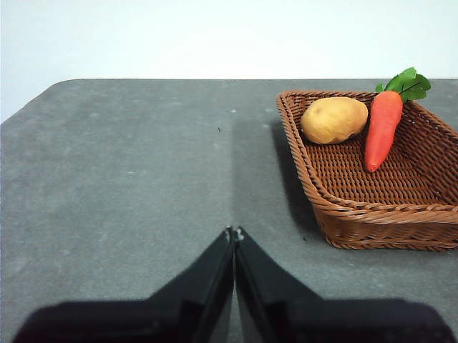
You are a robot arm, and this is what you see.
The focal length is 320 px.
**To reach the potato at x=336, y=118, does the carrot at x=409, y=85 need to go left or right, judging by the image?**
left

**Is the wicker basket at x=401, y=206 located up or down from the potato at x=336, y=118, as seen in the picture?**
down

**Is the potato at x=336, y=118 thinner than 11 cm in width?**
yes

